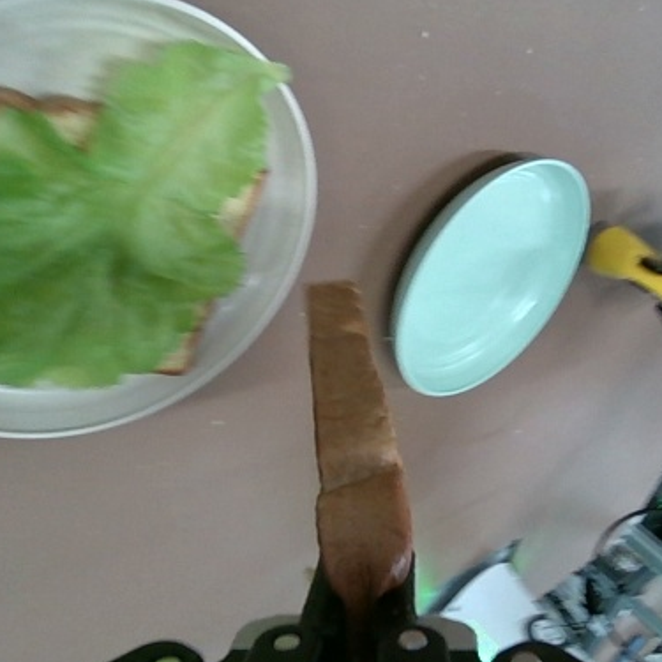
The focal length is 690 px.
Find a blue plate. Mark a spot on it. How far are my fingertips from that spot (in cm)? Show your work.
Where the fingertips would meet: at (365, 587), depth ≈ 16.4 cm
Blue plate: at (491, 269), depth ≈ 54.2 cm
Ahead = object depth - fingertip depth = 54.2 - 16.4 = 37.8 cm
Right of the fingertips ≈ 7.6 cm
Down from the fingertips ≈ -10.9 cm
Straight-line distance = √(ahead² + right² + down²) = √(37.8² + 7.6² + (-10.9)²) = 40.1 cm
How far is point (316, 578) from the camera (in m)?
0.144
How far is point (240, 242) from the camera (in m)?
0.345
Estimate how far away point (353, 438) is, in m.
0.146
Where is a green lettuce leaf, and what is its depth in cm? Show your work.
Pixel: (94, 249)
Edge pixels: (56, 382), (129, 62)
Size in pixels = √((129 - 56)² + (382 - 62)²) = 328 px
True size ≈ 14.1 cm
Distance from the camera = focal length × true size / size in pixels = 690 × 14.1 / 328 = 29.7 cm
